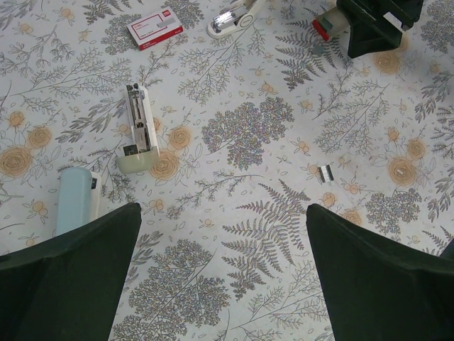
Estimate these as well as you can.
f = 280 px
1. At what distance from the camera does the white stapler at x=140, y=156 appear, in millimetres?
287
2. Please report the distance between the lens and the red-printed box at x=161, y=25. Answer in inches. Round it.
15
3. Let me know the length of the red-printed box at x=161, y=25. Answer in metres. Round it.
0.07
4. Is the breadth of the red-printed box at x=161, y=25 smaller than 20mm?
No
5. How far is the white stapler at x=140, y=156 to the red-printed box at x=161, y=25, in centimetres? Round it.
21
